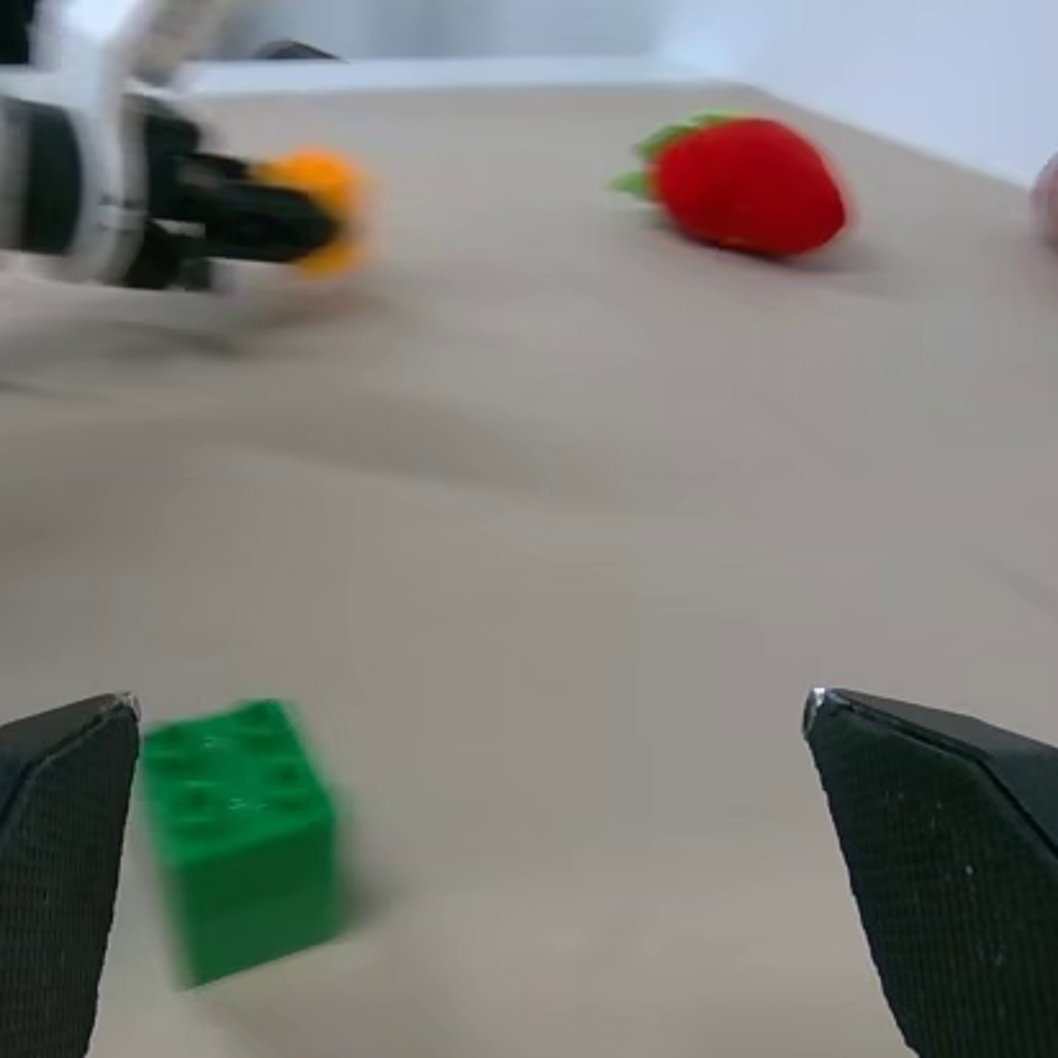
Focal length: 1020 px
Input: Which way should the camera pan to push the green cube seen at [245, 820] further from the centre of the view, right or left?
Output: right
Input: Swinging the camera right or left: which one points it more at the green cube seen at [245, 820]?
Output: left
